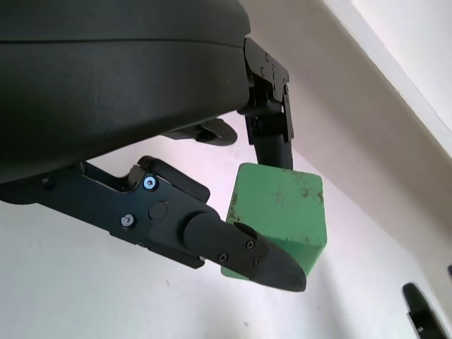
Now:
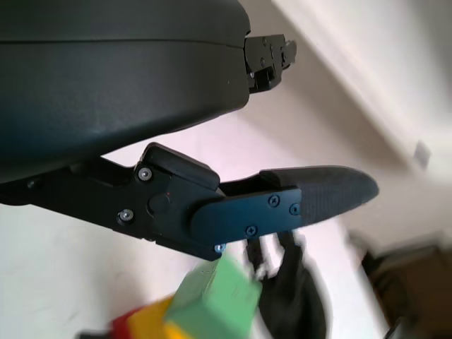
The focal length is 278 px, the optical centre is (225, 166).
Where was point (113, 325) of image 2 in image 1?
out of view
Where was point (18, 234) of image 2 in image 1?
[133, 266]
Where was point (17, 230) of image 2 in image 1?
[132, 261]
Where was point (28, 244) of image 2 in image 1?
[142, 281]
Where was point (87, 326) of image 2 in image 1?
out of view
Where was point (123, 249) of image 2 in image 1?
[235, 306]
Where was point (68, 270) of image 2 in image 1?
[180, 323]
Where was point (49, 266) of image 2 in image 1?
[161, 314]
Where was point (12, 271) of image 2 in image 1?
[124, 313]
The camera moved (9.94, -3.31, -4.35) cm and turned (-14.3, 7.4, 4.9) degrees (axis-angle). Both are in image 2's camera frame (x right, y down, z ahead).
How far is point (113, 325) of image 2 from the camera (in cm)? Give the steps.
In image 1: out of view, so can't triangulate
Estimated depth ≈ 26.8 cm
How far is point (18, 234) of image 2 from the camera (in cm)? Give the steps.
In image 1: (133, 266)
Lens distortion: small
With the camera's turn undone = (133, 266) rotated by (14.3, -7.4, -4.9) degrees = (104, 204)
Shift in x = 104 − 18 = 86 px
Pixels from centre = 104 − 225 = -121 px
Depth = (focal length × move right − pixels from centre × move ahead) / shift = (278 × 9.94 − (-121) × (-4.35)) / 86 = (2763.32 − 526.35) / 86 = 2236.97 / 86 = 26.0 cm
